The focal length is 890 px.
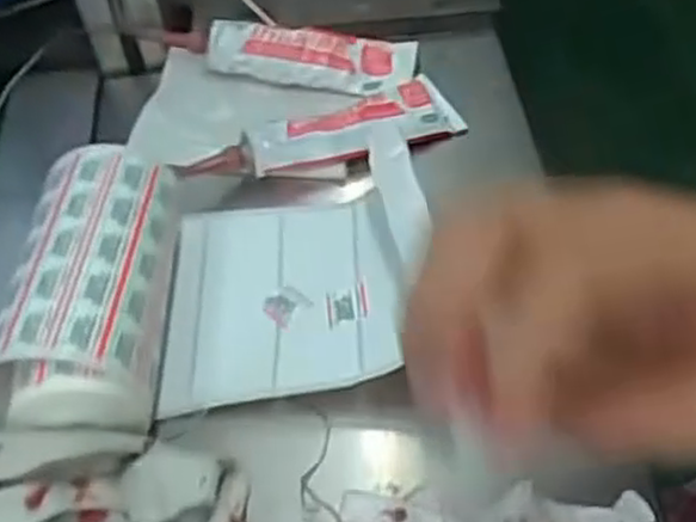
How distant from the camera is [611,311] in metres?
0.201

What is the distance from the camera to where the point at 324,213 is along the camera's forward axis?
410mm

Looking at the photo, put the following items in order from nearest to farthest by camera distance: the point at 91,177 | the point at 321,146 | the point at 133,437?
1. the point at 133,437
2. the point at 91,177
3. the point at 321,146

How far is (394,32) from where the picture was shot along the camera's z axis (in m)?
0.491

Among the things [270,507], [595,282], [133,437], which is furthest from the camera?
[270,507]

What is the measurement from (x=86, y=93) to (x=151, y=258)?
184mm

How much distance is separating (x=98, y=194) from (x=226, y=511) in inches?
5.49

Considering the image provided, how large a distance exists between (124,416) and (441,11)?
29.0cm

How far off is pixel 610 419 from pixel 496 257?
48mm

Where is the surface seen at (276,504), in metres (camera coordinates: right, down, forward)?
(-0.037, 0.127, 0.470)

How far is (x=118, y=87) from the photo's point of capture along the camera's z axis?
492mm

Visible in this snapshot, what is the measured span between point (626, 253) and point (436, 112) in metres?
0.245

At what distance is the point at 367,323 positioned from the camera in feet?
1.170

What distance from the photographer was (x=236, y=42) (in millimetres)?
460

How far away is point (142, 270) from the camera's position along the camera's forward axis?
344 millimetres

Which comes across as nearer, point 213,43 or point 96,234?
point 96,234

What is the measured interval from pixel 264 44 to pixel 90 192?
14.5 centimetres

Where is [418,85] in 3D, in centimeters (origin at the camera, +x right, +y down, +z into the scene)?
(3.5, -8.8, 44.1)

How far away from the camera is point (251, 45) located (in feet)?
1.508

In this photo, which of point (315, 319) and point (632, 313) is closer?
point (632, 313)

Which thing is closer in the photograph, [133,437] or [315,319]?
[133,437]

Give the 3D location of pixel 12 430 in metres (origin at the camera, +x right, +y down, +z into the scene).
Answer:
(-0.117, 0.059, 0.317)

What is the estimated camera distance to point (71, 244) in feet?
1.116
